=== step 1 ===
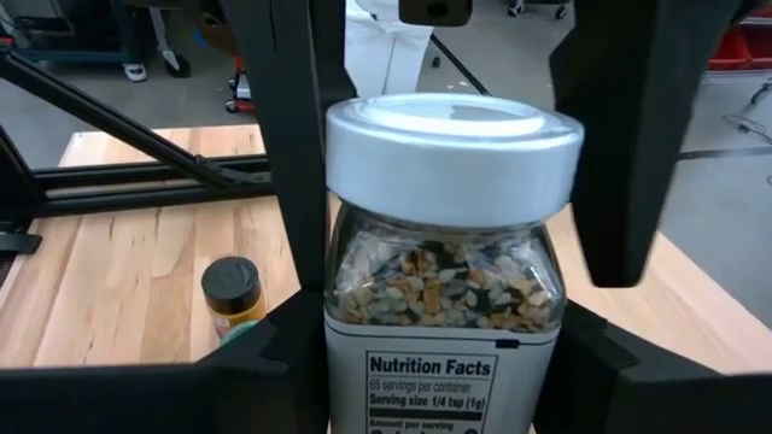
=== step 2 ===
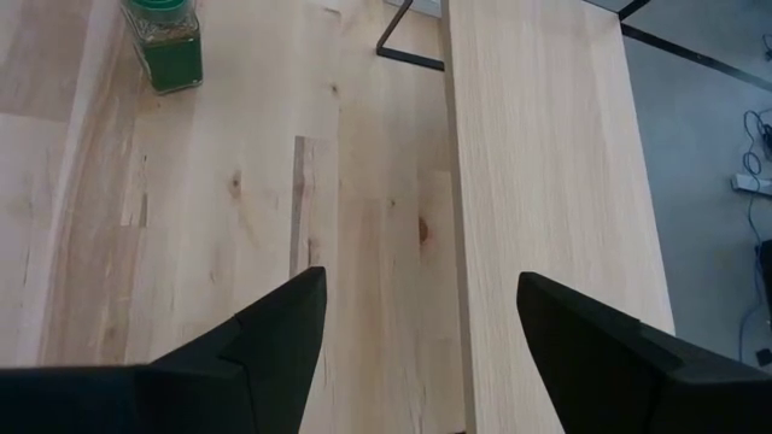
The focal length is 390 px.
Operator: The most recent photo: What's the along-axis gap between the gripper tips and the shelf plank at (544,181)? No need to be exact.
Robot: 191 mm
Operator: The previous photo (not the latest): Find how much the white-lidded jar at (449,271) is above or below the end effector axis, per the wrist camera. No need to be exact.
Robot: up: 26 mm
